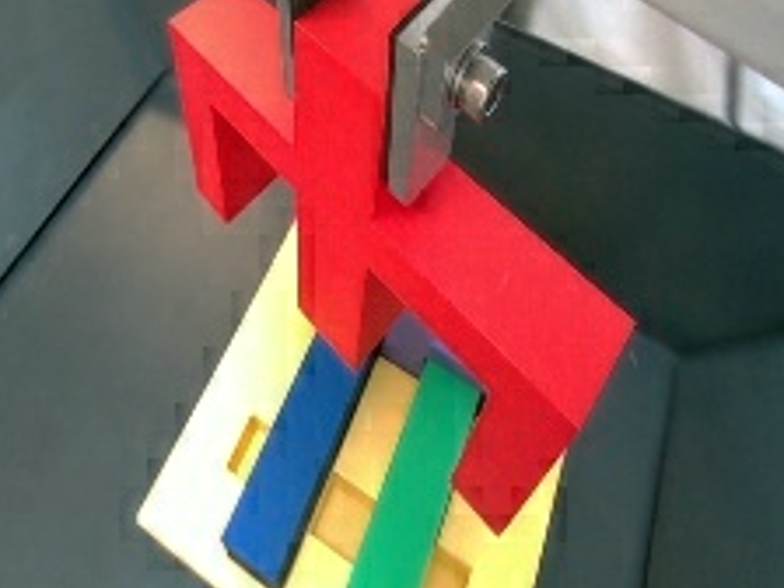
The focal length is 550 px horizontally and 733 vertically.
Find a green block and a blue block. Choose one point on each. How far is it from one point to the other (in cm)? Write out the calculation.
Green block: at (386, 586), depth ~ 29.9 cm
Blue block: at (267, 530), depth ~ 31.3 cm
Offset in the image plane ~ 6.9 cm
Depth offset = 31.3 - 29.9 = 1.4 cm
Straight-line distance = sqrt(offset in the image plane**2 + depth offset**2) = sqrt(6.9**2 + 1.4**2) = 7.0 cm
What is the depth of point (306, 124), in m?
0.151
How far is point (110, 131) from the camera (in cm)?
54.7
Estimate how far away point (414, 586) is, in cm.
29.9
